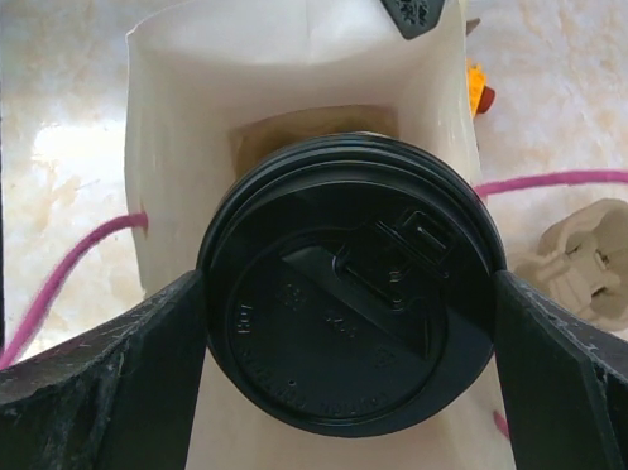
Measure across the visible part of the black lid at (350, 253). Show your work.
True span ≈ 7.9 cm
Endpoints: (333, 135), (376, 434)
Apparent span = √((376 - 333)² + (434 - 135)²) = 302 px
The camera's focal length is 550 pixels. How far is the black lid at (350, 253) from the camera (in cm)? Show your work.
Depth = focal length × true span / apparent span = 550 × 7.9 / 302 = 14.4 cm
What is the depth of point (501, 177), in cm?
55.2
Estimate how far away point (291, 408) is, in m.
0.143
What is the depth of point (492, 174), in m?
0.549
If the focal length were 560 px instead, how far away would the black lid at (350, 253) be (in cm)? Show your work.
Depth = focal length × true span / apparent span = 560 × 7.9 / 302 = 14.6 cm
